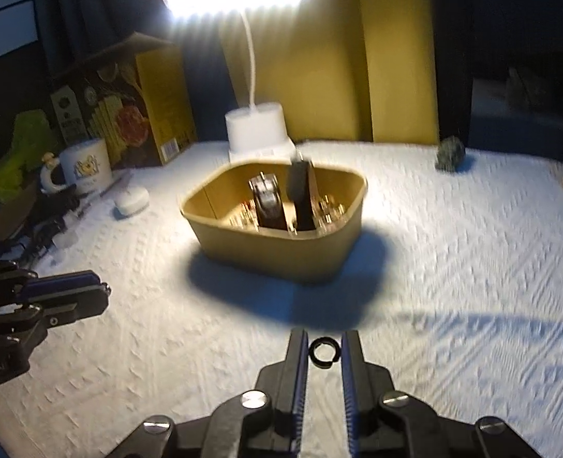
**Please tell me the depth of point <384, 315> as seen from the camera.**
It's roughly 8.5 inches from the lens.

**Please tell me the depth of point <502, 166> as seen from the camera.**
It's roughly 14.5 inches from the lens.

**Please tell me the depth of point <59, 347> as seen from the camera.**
It's roughly 9.5 inches from the lens.

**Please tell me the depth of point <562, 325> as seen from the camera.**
It's roughly 6.4 inches from the lens.

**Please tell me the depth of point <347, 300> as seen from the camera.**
It's roughly 9.3 inches from the lens.

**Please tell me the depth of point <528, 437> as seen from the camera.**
It's roughly 4.4 inches from the lens.

